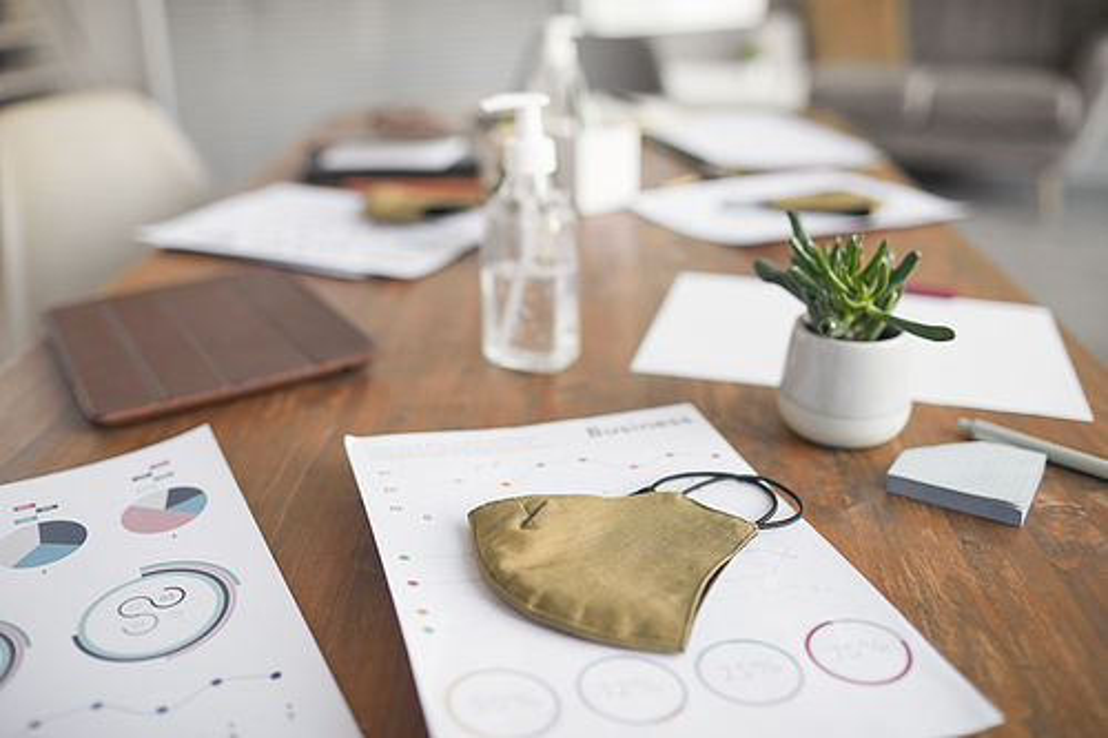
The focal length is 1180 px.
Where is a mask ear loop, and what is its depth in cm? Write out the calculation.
Position in the image: (741, 479)
Endpoints: (632, 493), (803, 506)
Span in pixels = sqrt((803 - 632)**2 + (506 - 493)**2) = 171 px
Actual span ~ 9.4 cm
Distance from the camera = focal length * actual span / span in pixels = 1180 * 9.4 / 171 = 64.9 cm
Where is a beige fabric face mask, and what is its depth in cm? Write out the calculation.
Position in the image: (612, 557)
Endpoints: (479, 561), (798, 517)
Span in pixels = sqrt((798 - 479)**2 + (561 - 517)**2) = 322 px
Actual span ~ 15.5 cm
Distance from the camera = focal length * actual span / span in pixels = 1180 * 15.5 / 322 = 56.8 cm
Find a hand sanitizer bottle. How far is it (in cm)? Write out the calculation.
Position in the image: (528, 253)
Endpoints: (524, 94), (532, 371)
Span in pixels = sqrt((532 - 524)**2 + (371 - 94)**2) = 277 px
Actual span ~ 19.1 cm
Distance from the camera = focal length * actual span / span in pixels = 1180 * 19.1 / 277 = 81.4 cm
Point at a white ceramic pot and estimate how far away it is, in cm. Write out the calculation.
Position in the image: (845, 388)
Endpoints: (783, 380), (909, 397)
Span in pixels = sqrt((909 - 783)**2 + (397 - 380)**2) = 127 px
Actual span ~ 7.3 cm
Distance from the camera = focal length * actual span / span in pixels = 1180 * 7.3 / 127 = 67.8 cm
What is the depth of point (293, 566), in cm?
59.4
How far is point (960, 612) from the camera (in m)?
0.558
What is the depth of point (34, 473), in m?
0.668
